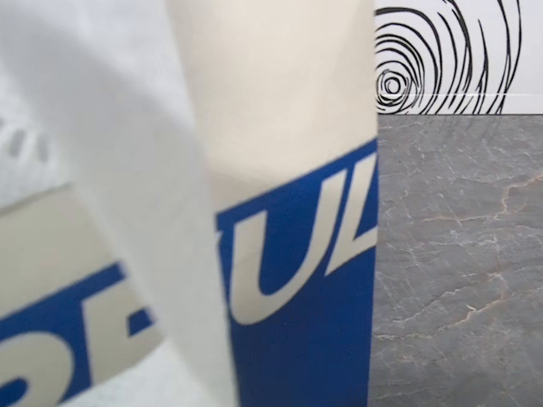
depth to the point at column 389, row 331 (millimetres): 265
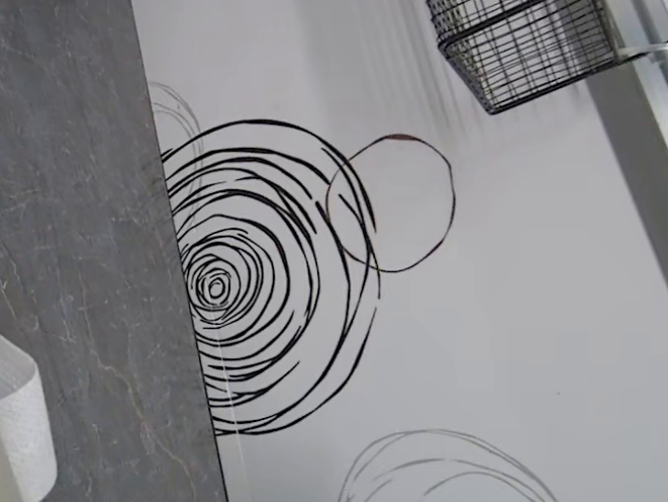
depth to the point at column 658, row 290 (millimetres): 627
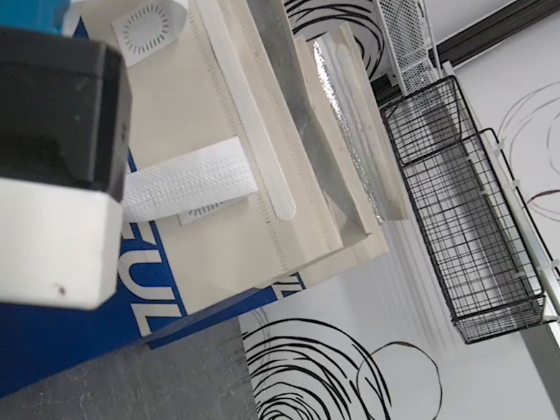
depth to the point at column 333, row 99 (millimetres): 517
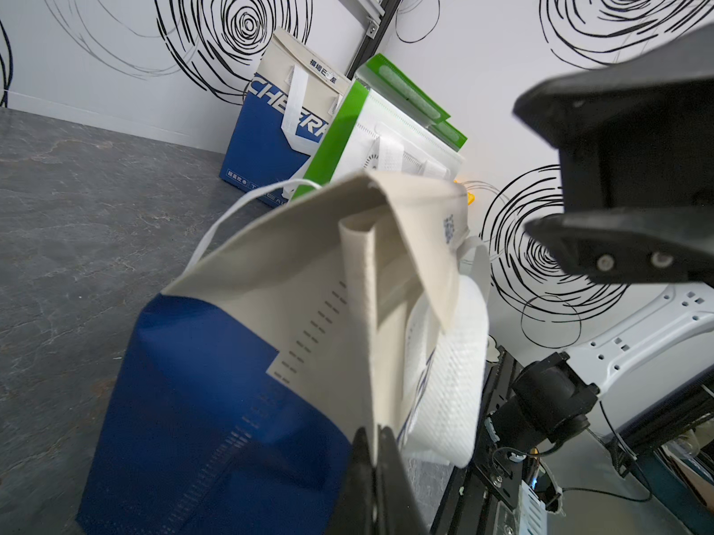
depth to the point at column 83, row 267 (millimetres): 310
